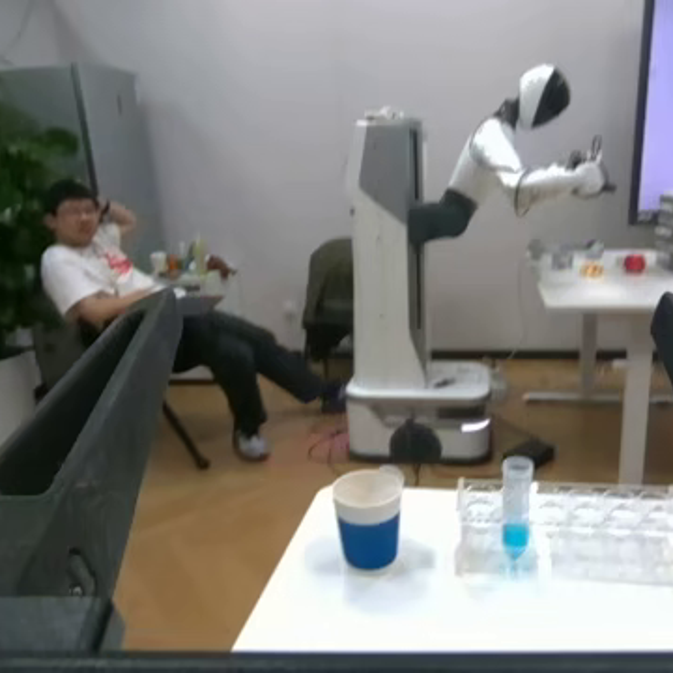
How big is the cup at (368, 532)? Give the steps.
Physical size ≈ 10.5 cm
Edge pixels: (368, 470), (368, 569)
Apparent size = 569 - 470 = 99 px
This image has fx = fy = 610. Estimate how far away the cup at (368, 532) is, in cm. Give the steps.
Depth = focal length * physical size / apparent size = 610 * 10.5 / 99 = 64.7 cm
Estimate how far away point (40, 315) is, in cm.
265.9
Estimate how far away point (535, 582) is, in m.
0.63
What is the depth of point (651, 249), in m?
3.31
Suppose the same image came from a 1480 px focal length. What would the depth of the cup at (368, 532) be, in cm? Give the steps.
Depth = focal length * physical size / apparent size = 1480 * 10.5 / 99 = 157.0 cm
